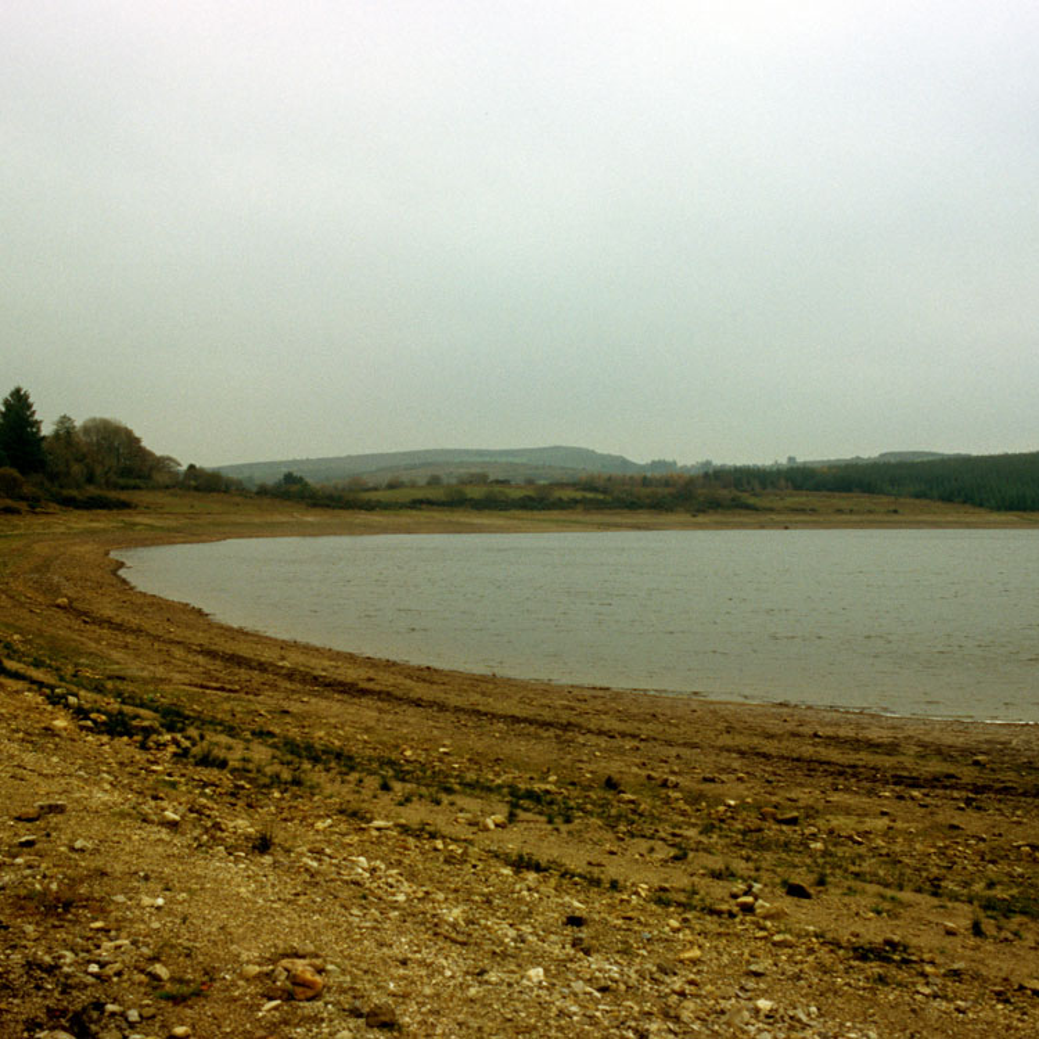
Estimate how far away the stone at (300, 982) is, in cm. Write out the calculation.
Edge pixels: (276, 980), (324, 980)
True span ≈ 26.2 cm
Span in the image = 324 - 276 = 48 px
Focal length ≈ 850 px
Depth = focal length * true span / span in the image = 850 * 26.2 / 48 = 464.0 cm
